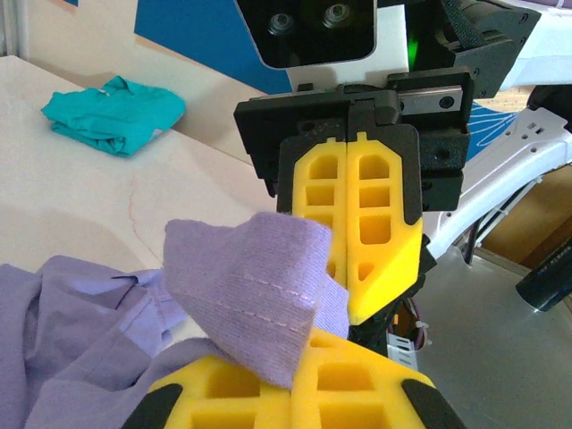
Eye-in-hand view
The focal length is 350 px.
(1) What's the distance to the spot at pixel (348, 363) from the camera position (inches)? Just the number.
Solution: 2.8
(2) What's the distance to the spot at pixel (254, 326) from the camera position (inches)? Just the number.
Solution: 2.5
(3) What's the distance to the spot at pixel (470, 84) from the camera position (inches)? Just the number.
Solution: 5.6
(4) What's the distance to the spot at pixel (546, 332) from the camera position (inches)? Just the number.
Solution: 25.0
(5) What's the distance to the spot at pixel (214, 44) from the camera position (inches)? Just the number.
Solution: 25.3
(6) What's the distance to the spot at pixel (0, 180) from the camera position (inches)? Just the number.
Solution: 17.1
